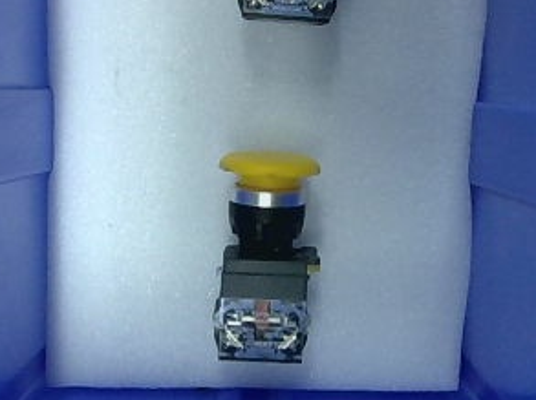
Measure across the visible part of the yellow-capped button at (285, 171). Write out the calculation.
Real size ≈ 3.4 cm
Edges: (227, 171), (319, 171)
Apparent size = 319 − 227 = 92 px
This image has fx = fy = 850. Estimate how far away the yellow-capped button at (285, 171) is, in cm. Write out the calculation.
Distance = focal length × real size / apparent size = 850 × 3.4 / 92 = 31.4 cm
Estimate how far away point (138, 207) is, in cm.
34.5
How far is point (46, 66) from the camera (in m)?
0.336
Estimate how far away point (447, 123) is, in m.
0.340
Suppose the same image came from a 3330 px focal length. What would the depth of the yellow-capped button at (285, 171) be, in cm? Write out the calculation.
Distance = focal length × real size / apparent size = 3330 × 3.4 / 92 = 123.1 cm
